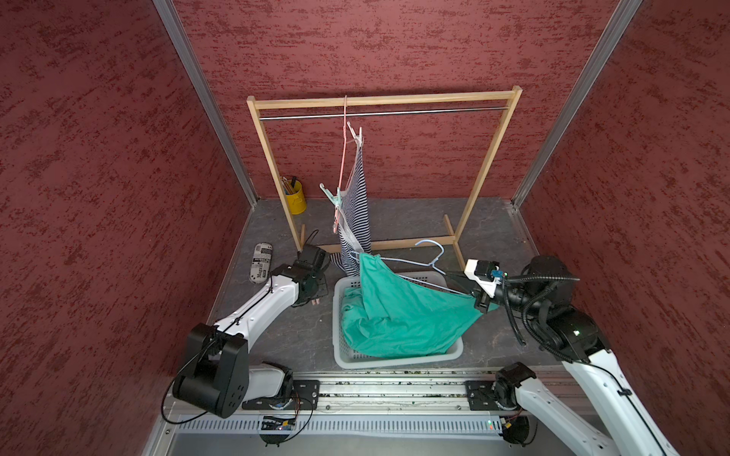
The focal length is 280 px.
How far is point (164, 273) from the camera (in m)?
0.738
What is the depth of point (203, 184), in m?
0.907
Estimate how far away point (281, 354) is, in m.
0.827
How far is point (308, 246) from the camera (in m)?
0.706
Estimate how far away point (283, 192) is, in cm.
78.9
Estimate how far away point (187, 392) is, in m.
0.423
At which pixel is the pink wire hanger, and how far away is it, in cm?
(335, 222), 59.2 cm
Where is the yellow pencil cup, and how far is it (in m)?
(297, 205), 1.133 m
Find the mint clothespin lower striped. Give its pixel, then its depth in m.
(337, 200), 0.607 m
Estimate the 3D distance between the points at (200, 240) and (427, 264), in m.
0.735
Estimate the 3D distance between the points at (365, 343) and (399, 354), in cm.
10.4
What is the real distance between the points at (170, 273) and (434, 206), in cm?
96.6
